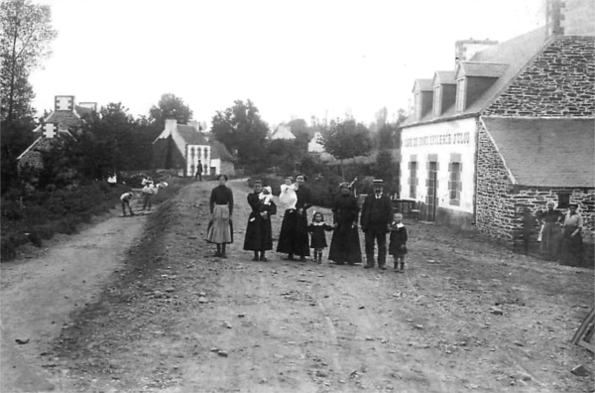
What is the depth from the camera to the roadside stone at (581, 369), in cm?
634.8
